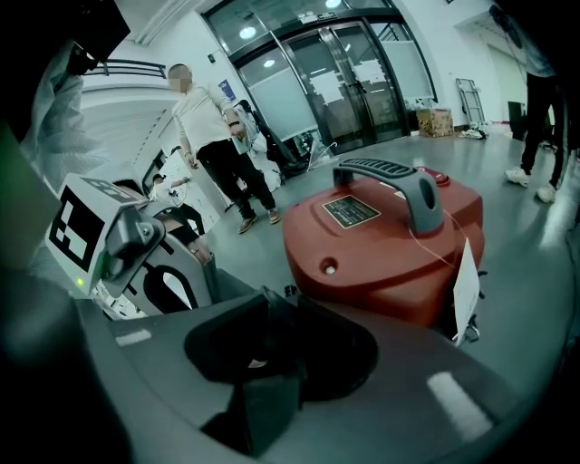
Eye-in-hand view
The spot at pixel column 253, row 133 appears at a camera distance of 1.92 m.
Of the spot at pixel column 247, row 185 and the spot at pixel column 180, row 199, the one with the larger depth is the spot at pixel column 180, row 199.
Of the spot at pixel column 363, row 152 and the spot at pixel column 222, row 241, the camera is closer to the spot at pixel column 222, row 241.
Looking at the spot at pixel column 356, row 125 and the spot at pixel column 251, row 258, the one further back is the spot at pixel column 356, row 125.
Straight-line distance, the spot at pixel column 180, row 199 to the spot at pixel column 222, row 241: 1.57 m.
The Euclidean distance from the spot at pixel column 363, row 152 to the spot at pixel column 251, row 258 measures 2.38 m.
